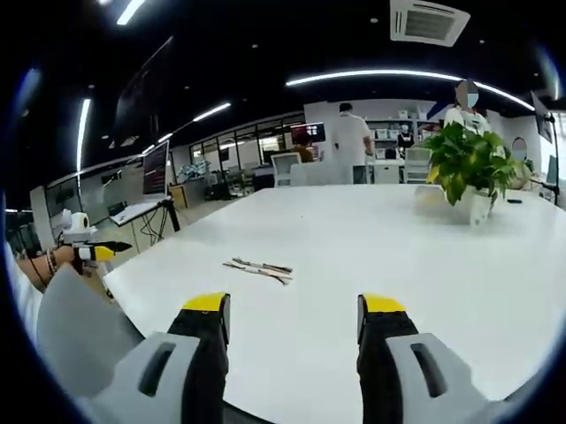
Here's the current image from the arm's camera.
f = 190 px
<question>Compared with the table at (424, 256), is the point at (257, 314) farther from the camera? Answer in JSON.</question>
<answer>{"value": false}</answer>
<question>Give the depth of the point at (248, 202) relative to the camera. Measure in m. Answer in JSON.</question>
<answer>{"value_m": 1.028}</answer>
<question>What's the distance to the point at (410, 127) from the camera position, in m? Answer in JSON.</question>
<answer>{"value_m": 4.210}</answer>
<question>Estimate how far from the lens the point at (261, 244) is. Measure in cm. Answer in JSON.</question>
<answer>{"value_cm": 50.6}</answer>
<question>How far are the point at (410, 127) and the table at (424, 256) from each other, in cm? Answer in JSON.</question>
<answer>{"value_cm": 570.9}</answer>
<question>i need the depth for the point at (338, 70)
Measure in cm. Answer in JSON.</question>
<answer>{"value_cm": 305.2}</answer>
